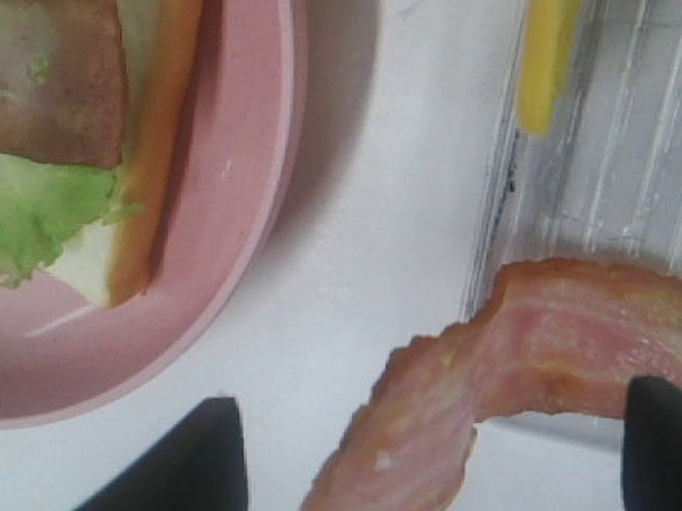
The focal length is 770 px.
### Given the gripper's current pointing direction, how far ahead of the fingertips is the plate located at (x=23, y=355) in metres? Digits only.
0.101

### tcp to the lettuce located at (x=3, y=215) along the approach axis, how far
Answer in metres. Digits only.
0.089

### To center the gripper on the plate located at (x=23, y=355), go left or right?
left

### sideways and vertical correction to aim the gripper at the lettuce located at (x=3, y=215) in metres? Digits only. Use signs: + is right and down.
[-0.104, -0.008]

